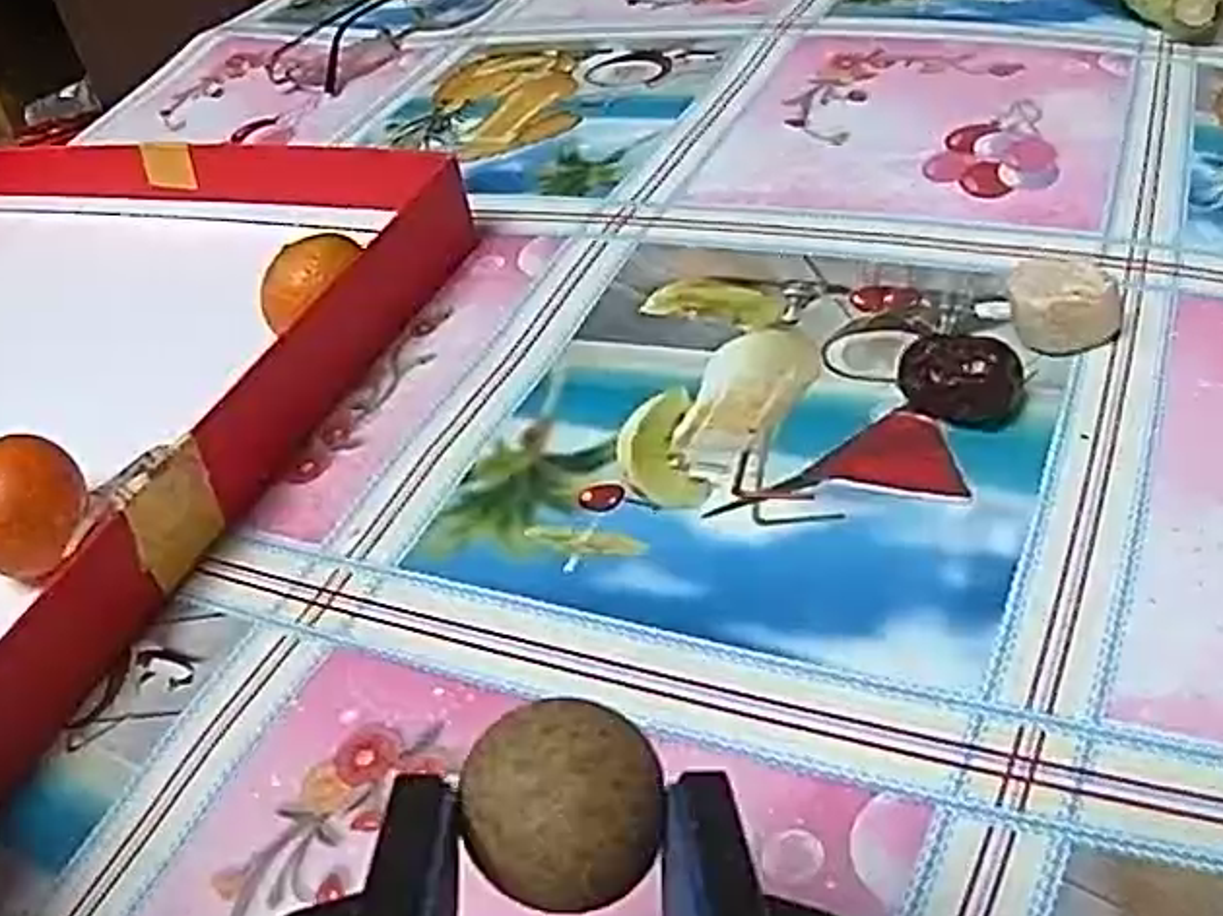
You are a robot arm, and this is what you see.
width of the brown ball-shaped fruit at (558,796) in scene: 0.020 m
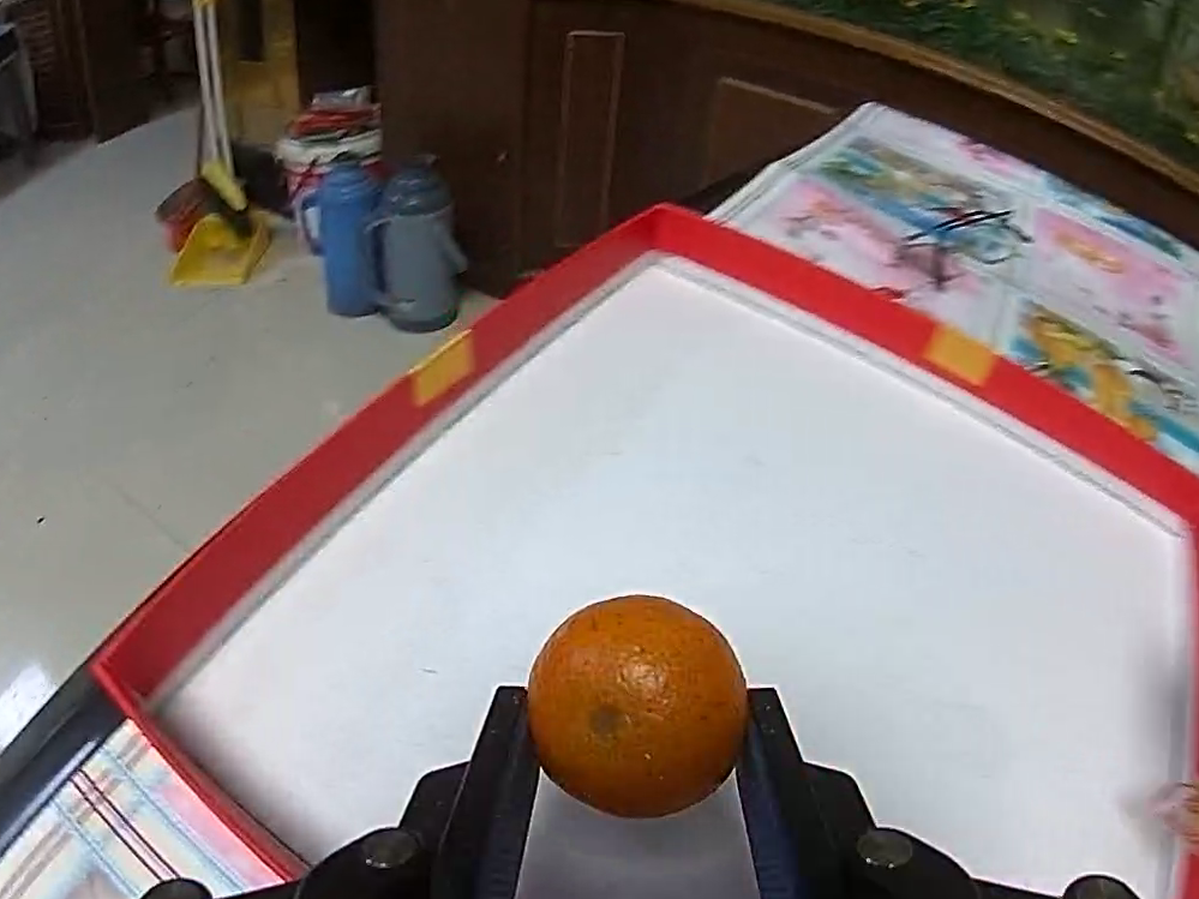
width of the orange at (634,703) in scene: 0.032 m
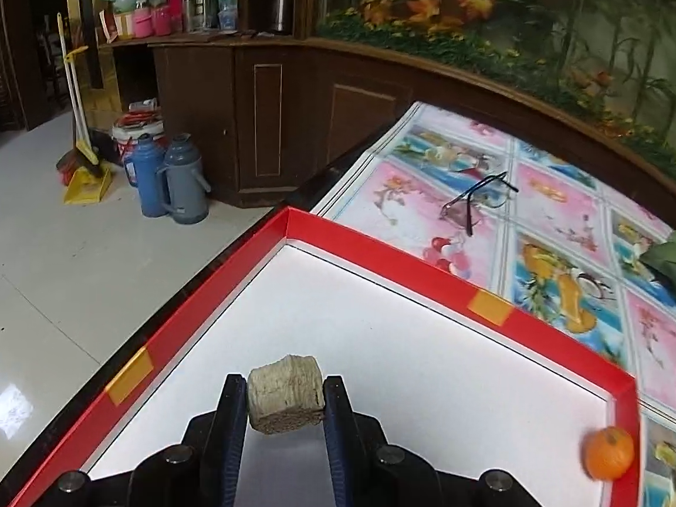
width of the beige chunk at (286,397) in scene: 0.024 m
